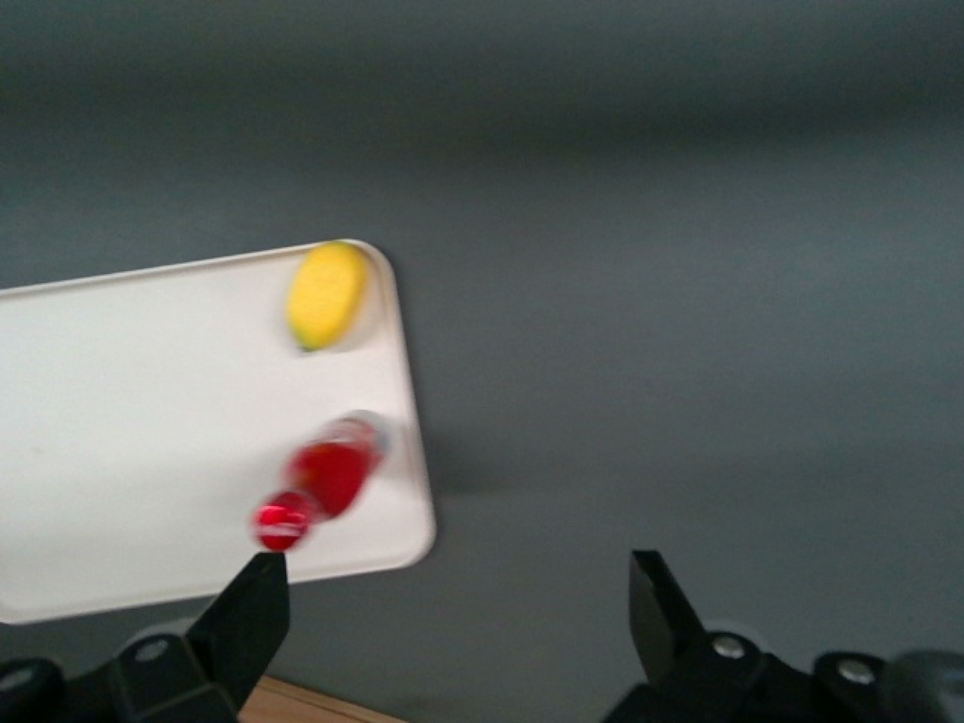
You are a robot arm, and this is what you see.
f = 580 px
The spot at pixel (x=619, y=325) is 0.0 cm above the table.
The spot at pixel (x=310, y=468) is 13.2 cm above the table.
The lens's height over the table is 46.0 cm.
